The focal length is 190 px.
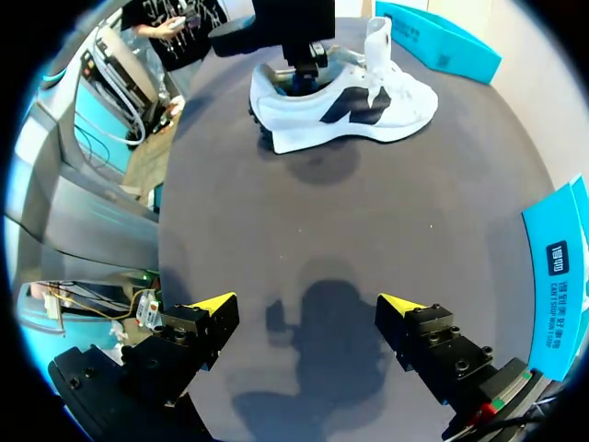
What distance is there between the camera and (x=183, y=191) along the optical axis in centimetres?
27.1

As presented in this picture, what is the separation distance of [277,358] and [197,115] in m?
0.472

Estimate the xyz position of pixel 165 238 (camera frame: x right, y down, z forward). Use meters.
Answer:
(-0.231, 0.020, 0.253)

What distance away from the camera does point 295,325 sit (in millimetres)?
202

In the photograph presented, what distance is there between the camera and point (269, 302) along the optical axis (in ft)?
0.697

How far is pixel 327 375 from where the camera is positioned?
181 millimetres

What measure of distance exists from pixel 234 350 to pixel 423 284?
251mm

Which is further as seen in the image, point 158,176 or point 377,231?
point 158,176

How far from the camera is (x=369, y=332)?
7.48 inches

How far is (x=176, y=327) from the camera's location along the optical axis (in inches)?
2.38

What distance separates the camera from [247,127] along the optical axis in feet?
0.941

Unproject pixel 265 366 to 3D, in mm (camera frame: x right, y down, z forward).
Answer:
(-52, 175, 191)

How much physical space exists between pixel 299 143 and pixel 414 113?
17.9 centimetres

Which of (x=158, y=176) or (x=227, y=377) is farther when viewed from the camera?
(x=158, y=176)

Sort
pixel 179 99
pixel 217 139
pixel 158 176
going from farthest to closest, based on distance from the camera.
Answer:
pixel 179 99 > pixel 158 176 > pixel 217 139

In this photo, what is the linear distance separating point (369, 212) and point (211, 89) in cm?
46.8

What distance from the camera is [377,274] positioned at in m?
0.206

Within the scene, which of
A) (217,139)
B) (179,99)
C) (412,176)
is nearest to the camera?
(412,176)

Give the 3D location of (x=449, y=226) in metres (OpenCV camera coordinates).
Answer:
(0.189, 0.000, 0.207)

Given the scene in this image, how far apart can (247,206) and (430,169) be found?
263mm

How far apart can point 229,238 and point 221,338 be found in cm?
17.4

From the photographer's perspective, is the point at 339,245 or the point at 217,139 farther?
the point at 217,139

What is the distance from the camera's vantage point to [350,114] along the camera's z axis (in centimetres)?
21.2
